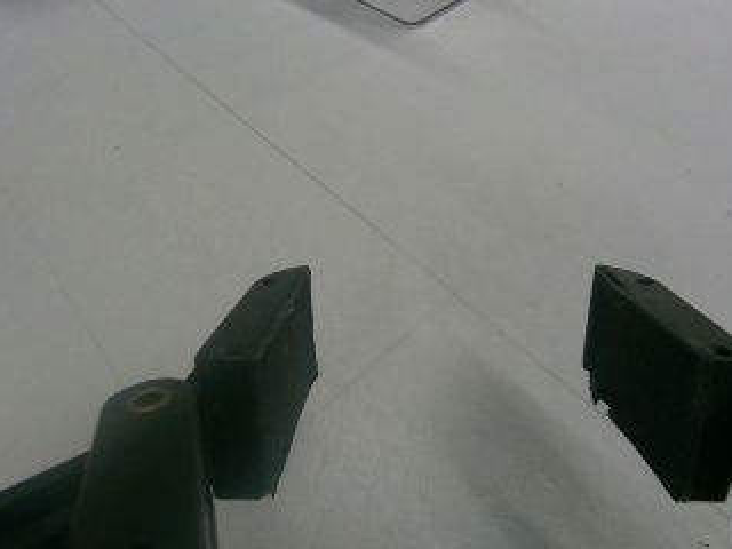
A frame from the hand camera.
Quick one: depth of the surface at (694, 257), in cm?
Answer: I'd estimate 15.2 cm.
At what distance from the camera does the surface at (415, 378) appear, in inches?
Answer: The depth is 5.6 in.
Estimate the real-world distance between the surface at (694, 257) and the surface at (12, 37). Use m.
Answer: About 0.353 m apart.
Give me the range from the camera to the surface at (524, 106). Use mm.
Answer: About 203 mm.
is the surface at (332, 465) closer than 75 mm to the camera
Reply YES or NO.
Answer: NO
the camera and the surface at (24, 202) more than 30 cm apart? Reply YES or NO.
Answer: NO
